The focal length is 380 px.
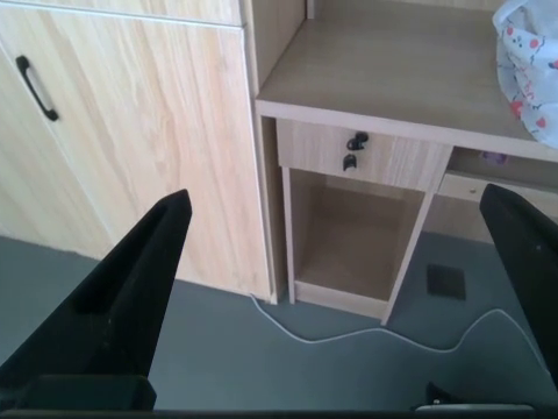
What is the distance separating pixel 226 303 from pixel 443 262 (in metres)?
0.668

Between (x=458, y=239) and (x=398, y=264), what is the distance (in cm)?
42.3

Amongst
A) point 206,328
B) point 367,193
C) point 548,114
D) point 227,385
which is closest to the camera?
point 548,114

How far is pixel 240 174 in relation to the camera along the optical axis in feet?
2.396

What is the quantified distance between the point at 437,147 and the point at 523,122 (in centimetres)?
12.6

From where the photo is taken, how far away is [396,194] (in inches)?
45.57

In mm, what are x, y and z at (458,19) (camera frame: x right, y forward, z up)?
(372, 782, 394)

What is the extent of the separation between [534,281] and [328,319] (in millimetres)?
1008

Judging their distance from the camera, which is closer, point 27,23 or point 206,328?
point 27,23

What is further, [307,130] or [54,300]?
[54,300]

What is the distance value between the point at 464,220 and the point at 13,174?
1.225 metres

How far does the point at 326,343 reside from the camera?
102.0 centimetres

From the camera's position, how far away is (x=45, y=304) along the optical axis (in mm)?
1111

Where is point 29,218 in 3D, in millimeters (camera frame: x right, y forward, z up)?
(-671, 1065, -24)

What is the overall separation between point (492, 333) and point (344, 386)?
1.440ft

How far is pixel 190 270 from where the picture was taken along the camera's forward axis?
1.032 metres

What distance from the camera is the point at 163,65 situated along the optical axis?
607 millimetres

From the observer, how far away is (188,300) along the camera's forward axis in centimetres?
111.0

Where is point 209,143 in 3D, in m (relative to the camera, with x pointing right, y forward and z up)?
(-0.124, 0.696, 0.117)

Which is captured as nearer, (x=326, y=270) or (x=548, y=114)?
(x=548, y=114)

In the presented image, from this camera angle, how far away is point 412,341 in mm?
1015

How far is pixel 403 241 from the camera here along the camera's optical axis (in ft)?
2.906

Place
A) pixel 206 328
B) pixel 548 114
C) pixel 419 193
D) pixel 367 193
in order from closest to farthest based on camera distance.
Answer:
pixel 548 114
pixel 419 193
pixel 206 328
pixel 367 193
